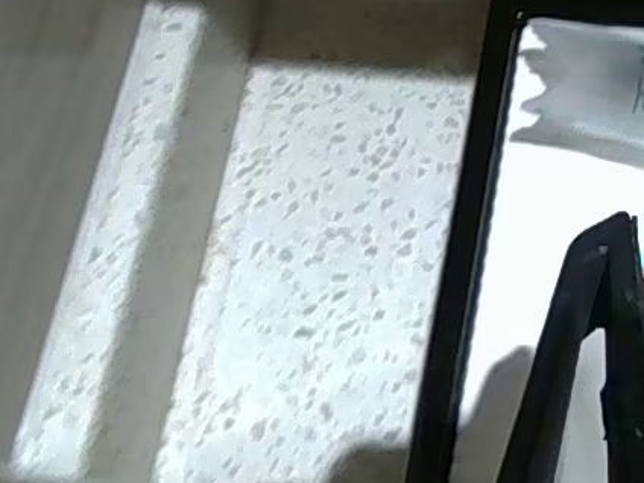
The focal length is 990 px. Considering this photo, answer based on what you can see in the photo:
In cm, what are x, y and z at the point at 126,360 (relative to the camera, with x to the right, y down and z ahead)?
(-5.2, 3.3, 29.2)

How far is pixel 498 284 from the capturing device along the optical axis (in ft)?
0.811

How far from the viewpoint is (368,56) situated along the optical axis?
35.8 cm

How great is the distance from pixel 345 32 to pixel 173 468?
163 millimetres

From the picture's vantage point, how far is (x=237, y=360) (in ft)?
1.027

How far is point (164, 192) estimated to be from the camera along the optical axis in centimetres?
31.3

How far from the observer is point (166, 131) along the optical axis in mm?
317

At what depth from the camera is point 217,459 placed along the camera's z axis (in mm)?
297

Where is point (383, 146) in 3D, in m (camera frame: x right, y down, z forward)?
(0.022, -0.031, 0.338)

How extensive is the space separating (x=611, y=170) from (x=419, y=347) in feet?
0.272

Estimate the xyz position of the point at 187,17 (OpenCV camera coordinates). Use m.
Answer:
(-0.039, -0.069, 0.330)

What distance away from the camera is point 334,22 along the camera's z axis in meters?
0.368

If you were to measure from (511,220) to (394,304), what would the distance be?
0.211ft

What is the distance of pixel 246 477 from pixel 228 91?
0.433 ft

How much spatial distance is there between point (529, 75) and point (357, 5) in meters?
0.115

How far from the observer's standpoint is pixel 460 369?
241 mm

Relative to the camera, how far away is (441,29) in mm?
356
